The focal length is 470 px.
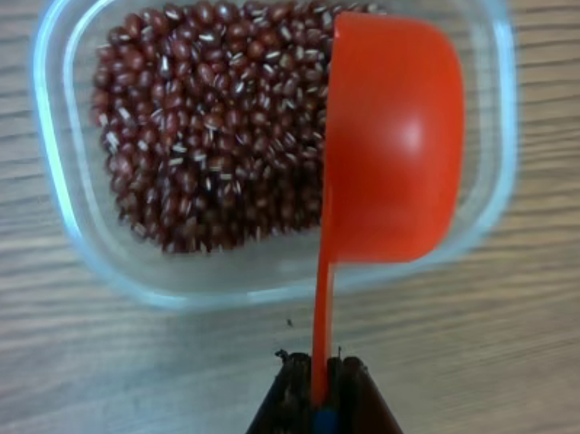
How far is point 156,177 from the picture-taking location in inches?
6.97

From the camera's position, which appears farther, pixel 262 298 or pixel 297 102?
pixel 262 298

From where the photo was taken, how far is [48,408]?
0.24 m

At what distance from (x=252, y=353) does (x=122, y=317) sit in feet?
0.22

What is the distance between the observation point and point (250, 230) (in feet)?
0.63

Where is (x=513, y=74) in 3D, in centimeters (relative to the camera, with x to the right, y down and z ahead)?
(11.8, -7.5, 23.7)

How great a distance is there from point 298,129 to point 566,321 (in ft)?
0.70

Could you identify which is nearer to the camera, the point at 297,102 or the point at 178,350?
the point at 297,102

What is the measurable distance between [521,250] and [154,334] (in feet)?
0.67

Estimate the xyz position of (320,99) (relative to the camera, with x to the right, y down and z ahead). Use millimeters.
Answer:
(12, -46, 183)

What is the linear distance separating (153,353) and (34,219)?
0.275 ft

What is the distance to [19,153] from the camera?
0.22m

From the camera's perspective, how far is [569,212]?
259mm

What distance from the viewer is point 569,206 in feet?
0.85

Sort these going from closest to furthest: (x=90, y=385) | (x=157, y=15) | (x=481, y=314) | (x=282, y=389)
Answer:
(x=282, y=389)
(x=157, y=15)
(x=90, y=385)
(x=481, y=314)

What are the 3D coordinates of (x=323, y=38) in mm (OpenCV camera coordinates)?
(13, -69, 180)

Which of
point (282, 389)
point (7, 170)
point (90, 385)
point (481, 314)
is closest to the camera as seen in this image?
point (282, 389)

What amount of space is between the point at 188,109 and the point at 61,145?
4.5 cm

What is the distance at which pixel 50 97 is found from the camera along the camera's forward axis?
0.473ft

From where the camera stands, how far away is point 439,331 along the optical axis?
0.26 meters

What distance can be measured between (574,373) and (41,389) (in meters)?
0.30

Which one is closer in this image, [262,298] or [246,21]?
[246,21]

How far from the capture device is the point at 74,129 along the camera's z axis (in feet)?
0.51
